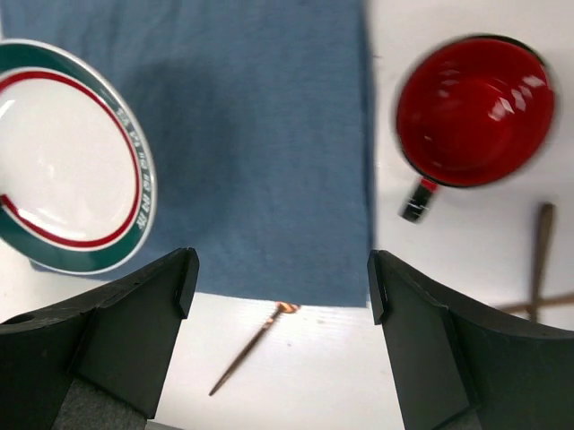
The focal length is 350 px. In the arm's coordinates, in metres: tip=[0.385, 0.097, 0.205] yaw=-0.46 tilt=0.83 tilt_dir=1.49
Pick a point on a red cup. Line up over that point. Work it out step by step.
Red cup: pixel (477, 103)
Where the gripper would land: (366, 211)
Error right in the image ~ 0.085 m
Error up in the image ~ 0.088 m
Image right, in the arm's axes = (cos(yaw), sin(yaw)) = (cos(-0.46), sin(-0.46)) = (0.896, -0.444)
Image up, in the arm's axes = (-sin(yaw), cos(yaw)) = (0.444, 0.896)
Move = error right * image right + error up * image up = 0.085 * (0.896, -0.444) + 0.088 * (0.444, 0.896) = (0.115, 0.041) m
Goal = tip + move = (0.385, 0.097) + (0.115, 0.041) = (0.500, 0.138) m
Length of the move = sqrt(0.115**2 + 0.041**2) = 0.122 m
Lined up already (within 0.02 m)? 0.122 >= 0.02, so no
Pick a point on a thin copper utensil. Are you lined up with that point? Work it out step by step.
Thin copper utensil: pixel (283, 308)
Where the gripper would land: (366, 211)
Error right in the image ~ -0.085 m
Error up in the image ~ -0.107 m
Image right, in the arm's axes = (cos(yaw), sin(yaw)) = (cos(-0.46), sin(-0.46)) = (0.896, -0.444)
Image up, in the arm's axes = (-sin(yaw), cos(yaw)) = (0.444, 0.896)
Move = error right * image right + error up * image up = -0.085 * (0.896, -0.444) + (-0.107) * (0.444, 0.896) = (-0.124, -0.058) m
Goal = tip + move = (0.385, 0.097) + (-0.124, -0.058) = (0.261, 0.039) m
Length of the move = sqrt((-0.124)**2 + (-0.058)**2) = 0.137 m
Lined up (within 0.02 m)? 0.137 >= 0.02, so no
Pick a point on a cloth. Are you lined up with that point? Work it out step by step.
Cloth: pixel (246, 91)
Where the gripper would land: (366, 211)
Error right in the image ~ -0.118 m
Error up in the image ~ 0.112 m
Image right, in the arm's axes = (cos(yaw), sin(yaw)) = (cos(-0.46), sin(-0.46)) = (0.896, -0.444)
Image up, in the arm's axes = (-sin(yaw), cos(yaw)) = (0.444, 0.896)
Move = error right * image right + error up * image up = -0.118 * (0.896, -0.444) + 0.112 * (0.444, 0.896) = (-0.056, 0.153) m
Goal = tip + move = (0.385, 0.097) + (-0.056, 0.153) = (0.329, 0.250) m
Length of the move = sqrt((-0.056)**2 + 0.153**2) = 0.163 m
Lined up (within 0.02 m)? 0.163 >= 0.02, so no
